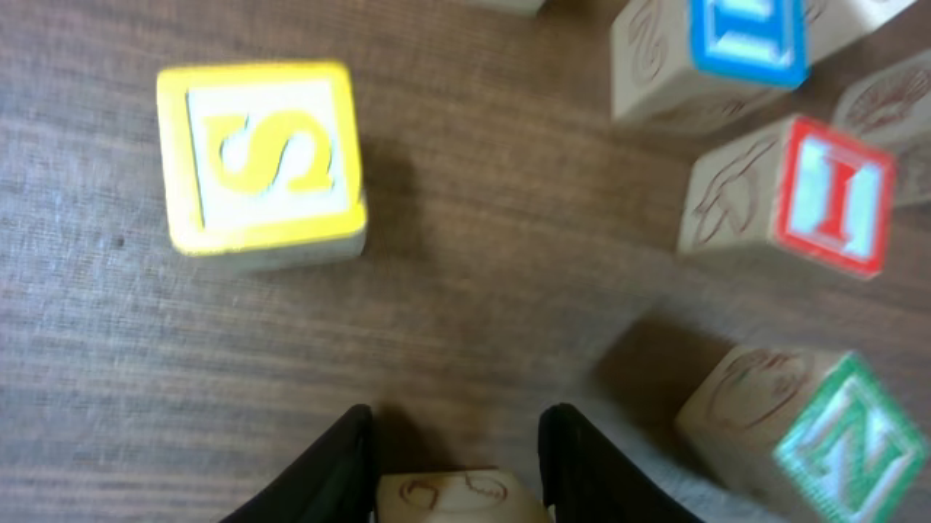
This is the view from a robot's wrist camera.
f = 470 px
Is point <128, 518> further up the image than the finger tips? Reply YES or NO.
NO
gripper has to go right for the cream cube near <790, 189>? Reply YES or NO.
YES
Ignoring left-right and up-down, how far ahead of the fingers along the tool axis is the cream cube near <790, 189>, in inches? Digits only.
1.0
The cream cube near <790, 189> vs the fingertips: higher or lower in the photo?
higher
